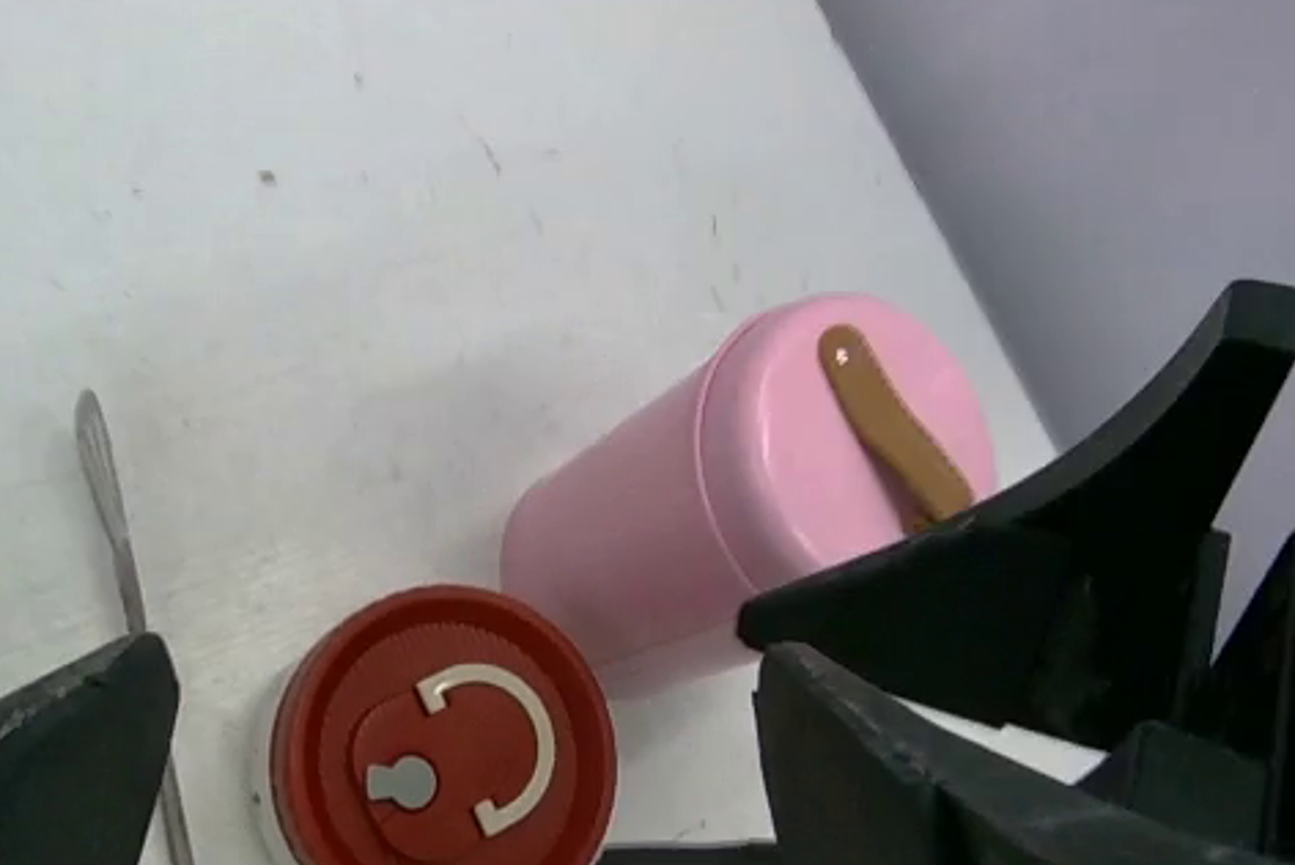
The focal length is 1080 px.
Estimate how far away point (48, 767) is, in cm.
11.3
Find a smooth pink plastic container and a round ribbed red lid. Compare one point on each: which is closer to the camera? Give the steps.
Smooth pink plastic container: at (733, 490), depth: about 31.4 cm
Round ribbed red lid: at (443, 759), depth: about 35.0 cm
Depths: 31.4 < 35.0
Closer to the camera: smooth pink plastic container
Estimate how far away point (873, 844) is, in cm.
10.3
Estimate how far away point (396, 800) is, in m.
0.34
